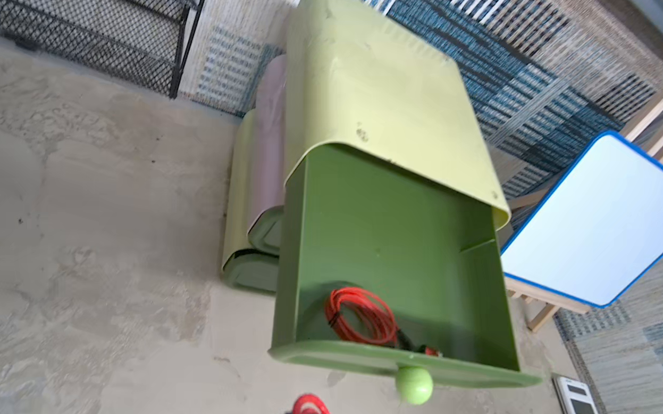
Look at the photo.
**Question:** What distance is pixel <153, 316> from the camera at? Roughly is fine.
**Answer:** It's roughly 32cm from the lens.

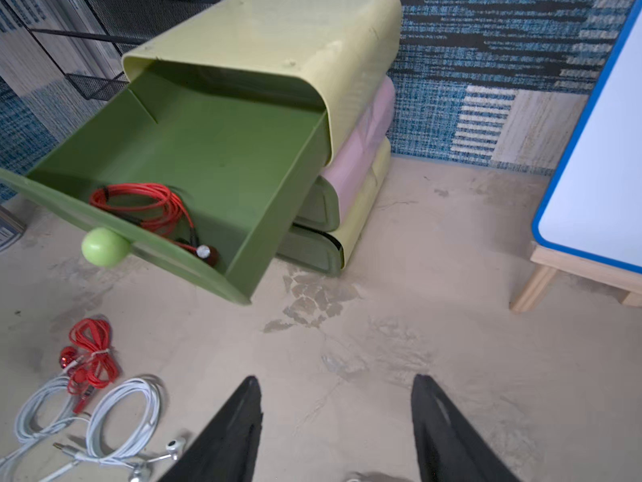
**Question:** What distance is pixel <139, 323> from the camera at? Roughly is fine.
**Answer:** It's roughly 35cm from the lens.

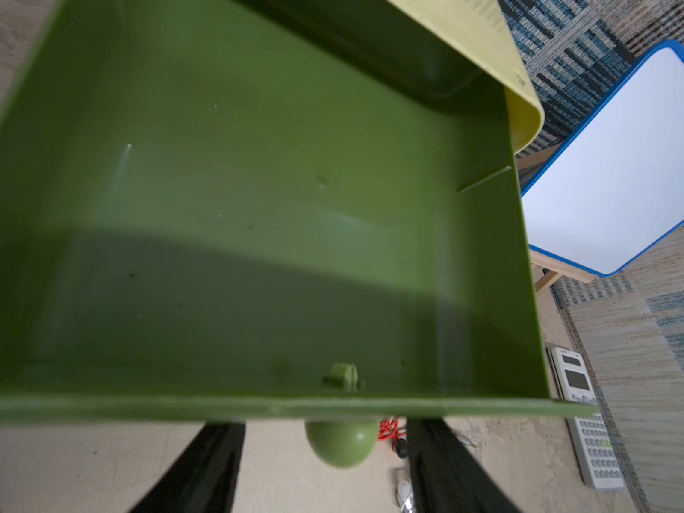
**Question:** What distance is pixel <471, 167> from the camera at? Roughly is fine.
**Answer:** It's roughly 17cm from the lens.

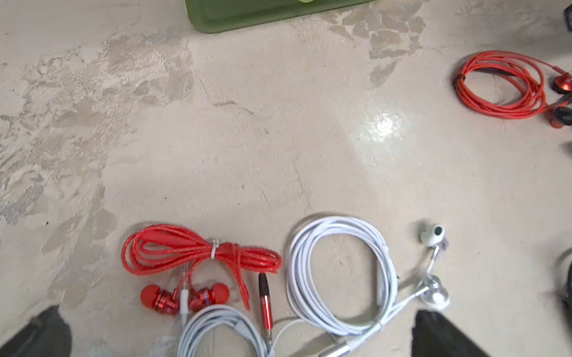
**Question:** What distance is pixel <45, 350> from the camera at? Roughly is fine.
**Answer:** It's roughly 8cm from the lens.

